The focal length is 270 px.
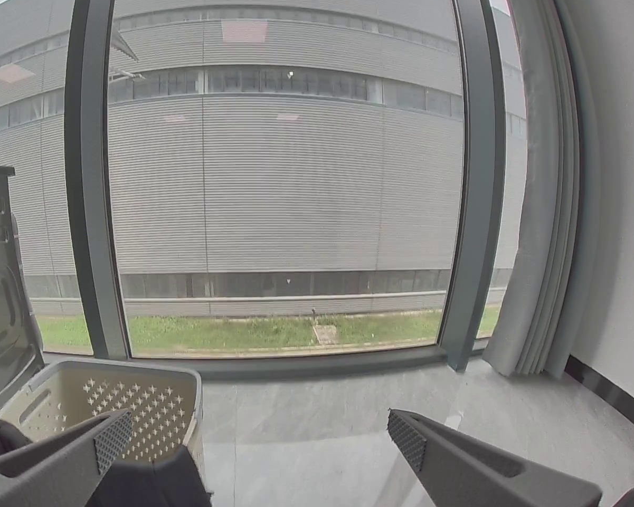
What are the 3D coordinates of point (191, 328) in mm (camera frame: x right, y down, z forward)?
(-481, 292, 965)

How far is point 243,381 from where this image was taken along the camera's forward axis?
38.39 inches

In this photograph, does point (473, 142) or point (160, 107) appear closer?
point (160, 107)

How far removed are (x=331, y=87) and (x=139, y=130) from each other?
68.9 cm

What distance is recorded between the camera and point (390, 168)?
41.25 inches

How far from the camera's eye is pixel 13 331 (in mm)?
447

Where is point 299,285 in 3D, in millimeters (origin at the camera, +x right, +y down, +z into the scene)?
(-66, 120, 1046)

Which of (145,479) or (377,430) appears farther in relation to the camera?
(377,430)

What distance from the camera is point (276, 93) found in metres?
0.875

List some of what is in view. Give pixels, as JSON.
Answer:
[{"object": "curtain", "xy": [532, 187]}]

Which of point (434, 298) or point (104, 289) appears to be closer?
point (104, 289)

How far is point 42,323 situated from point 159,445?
0.842 meters

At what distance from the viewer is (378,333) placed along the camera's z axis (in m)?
1.189

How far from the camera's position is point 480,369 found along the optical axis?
3.836 ft

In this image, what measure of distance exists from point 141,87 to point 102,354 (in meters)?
0.968

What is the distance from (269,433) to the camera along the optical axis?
2.413ft

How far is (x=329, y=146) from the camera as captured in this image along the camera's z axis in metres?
0.968

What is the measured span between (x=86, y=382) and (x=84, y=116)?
782mm
